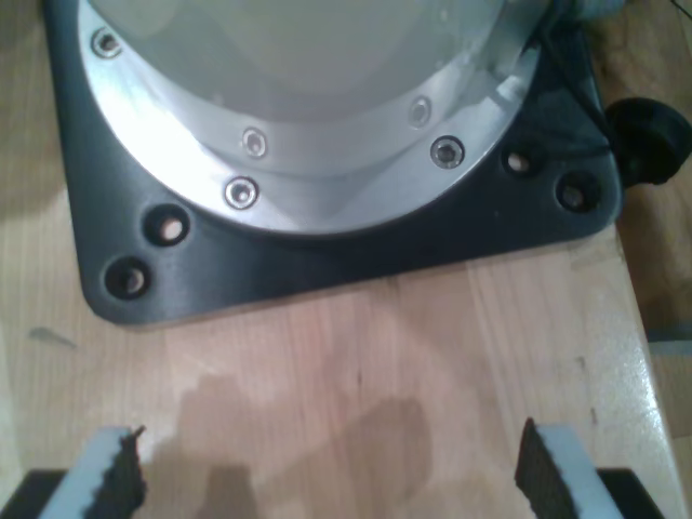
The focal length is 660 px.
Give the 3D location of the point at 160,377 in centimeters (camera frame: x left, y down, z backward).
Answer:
(5.0, 3.1, -17.9)

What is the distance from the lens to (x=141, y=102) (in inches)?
6.78

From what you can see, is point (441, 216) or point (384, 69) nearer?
point (384, 69)

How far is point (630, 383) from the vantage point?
178mm

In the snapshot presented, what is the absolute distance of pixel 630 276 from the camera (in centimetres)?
19.5

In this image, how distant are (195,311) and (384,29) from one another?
0.095m

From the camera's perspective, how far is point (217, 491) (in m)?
0.175

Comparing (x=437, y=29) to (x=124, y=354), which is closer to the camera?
(x=437, y=29)

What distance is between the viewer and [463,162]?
170mm

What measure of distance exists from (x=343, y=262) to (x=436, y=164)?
3.5 centimetres

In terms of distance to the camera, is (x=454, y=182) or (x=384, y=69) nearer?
(x=384, y=69)

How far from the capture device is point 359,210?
0.168 meters

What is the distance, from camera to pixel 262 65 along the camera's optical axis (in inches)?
4.54

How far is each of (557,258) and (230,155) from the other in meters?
0.092

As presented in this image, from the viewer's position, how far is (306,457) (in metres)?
0.176

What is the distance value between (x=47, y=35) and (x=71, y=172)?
0.041 meters

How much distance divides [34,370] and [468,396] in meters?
0.117

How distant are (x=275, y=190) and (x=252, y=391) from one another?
0.054 m

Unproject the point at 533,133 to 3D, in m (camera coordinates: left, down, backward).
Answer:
(-0.051, -0.036, -0.181)

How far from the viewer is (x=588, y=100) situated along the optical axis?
17.1 cm

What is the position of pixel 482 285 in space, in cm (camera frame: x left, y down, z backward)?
(-3.7, 0.6, -18.2)
